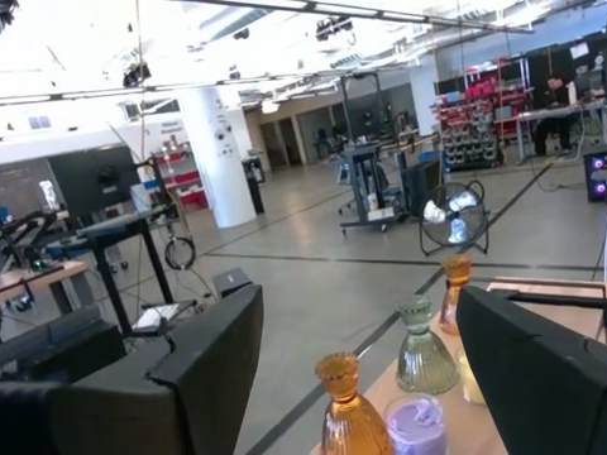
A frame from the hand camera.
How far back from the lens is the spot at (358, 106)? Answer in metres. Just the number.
4.89
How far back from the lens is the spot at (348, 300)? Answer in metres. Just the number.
2.78
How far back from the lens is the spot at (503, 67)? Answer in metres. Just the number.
4.59
